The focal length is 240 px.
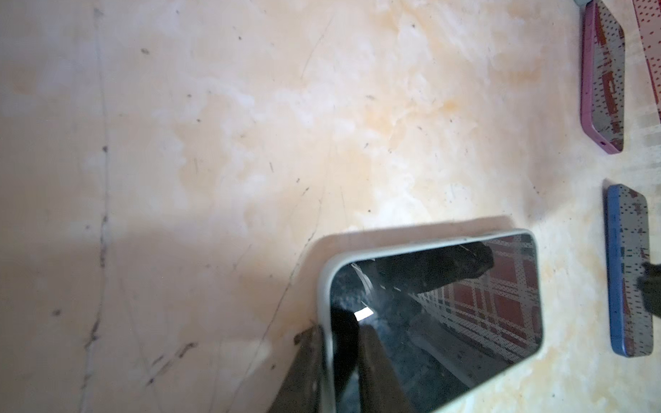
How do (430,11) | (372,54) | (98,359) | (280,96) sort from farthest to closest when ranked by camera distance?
(430,11), (372,54), (280,96), (98,359)

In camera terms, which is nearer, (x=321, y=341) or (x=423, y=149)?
(x=321, y=341)

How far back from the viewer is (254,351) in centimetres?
9.2

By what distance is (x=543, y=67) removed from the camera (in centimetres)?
19.9

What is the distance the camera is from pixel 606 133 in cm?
22.3

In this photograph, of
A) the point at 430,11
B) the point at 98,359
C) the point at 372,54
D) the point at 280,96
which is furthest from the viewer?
the point at 430,11

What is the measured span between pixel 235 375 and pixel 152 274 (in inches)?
1.71

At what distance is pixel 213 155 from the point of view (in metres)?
0.09

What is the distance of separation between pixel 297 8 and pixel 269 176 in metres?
0.07

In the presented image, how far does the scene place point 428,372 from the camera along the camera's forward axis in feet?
0.36

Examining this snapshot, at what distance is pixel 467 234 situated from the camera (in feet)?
0.47

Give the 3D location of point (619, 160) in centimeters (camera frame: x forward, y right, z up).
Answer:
(24.9, 31.4, 4.7)

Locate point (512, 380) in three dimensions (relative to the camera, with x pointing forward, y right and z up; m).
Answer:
(0.148, 0.114, -0.102)

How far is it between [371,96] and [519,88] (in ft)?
0.47

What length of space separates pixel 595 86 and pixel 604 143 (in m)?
0.05

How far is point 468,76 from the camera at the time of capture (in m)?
0.16

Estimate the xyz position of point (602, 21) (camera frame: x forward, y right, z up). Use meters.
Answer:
(0.239, 0.285, 0.182)

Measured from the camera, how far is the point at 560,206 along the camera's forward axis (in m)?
0.19

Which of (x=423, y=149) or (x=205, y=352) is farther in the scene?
(x=423, y=149)

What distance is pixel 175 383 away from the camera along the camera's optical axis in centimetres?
8.2

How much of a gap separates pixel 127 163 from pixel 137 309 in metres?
0.04

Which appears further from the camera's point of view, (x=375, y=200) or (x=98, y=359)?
(x=375, y=200)

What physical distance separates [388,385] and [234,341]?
56mm
